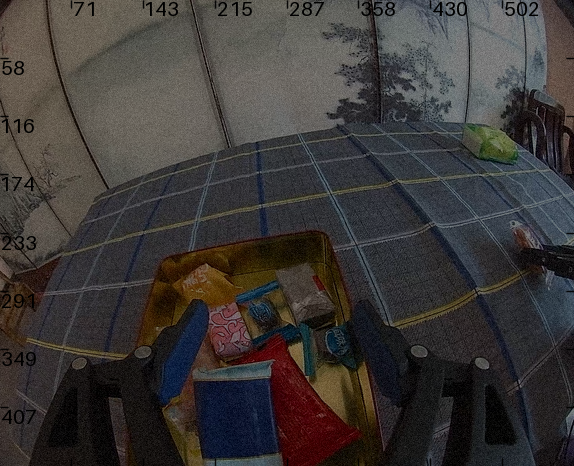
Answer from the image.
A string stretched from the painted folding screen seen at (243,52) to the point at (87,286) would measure 667 mm.
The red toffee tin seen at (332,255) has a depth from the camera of 209 mm.
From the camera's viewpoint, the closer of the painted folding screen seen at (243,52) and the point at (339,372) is the point at (339,372).
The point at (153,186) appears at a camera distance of 492 mm.
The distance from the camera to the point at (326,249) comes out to 225 mm.
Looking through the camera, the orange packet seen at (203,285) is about 218 mm away.
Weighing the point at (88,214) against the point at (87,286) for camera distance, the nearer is the point at (87,286).
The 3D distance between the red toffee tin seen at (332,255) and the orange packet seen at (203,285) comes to 124 mm.
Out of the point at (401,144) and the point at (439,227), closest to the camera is the point at (439,227).
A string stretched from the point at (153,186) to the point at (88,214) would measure 221 mm.
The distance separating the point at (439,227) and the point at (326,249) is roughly 165 mm.
